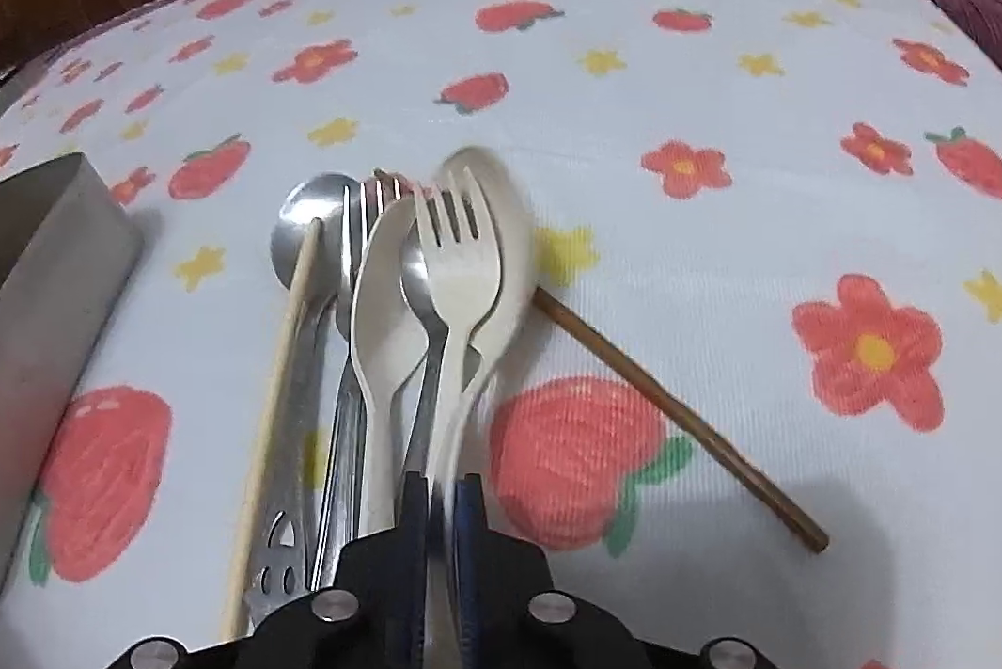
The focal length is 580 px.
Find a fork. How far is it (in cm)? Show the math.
Location: (462, 262)
Endpoints: (432, 292), (500, 283)
Size in the image = sqrt((500 - 432)^2 + (292 - 283)^2) = 69 px
Real size: about 2.0 cm
Depth = focal length * real size / size in the image = 580 * 2.0 / 69 = 16.8 cm
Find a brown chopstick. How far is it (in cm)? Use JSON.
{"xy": [619, 363], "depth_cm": 15.8}
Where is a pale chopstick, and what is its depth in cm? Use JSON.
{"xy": [258, 469], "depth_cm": 16.0}
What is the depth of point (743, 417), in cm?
14.1
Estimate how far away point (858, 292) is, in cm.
15.2
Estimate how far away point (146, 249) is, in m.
0.25
